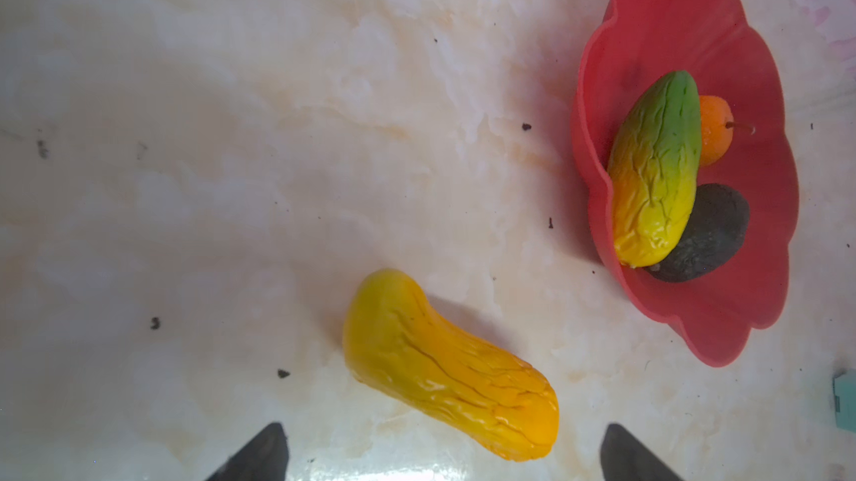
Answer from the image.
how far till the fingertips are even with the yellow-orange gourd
0.04m or so.
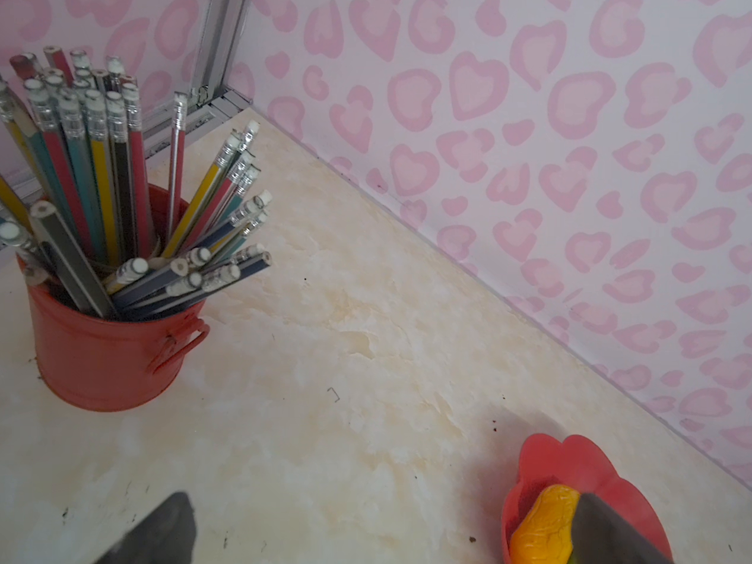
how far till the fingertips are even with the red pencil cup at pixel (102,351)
0.12m or so.
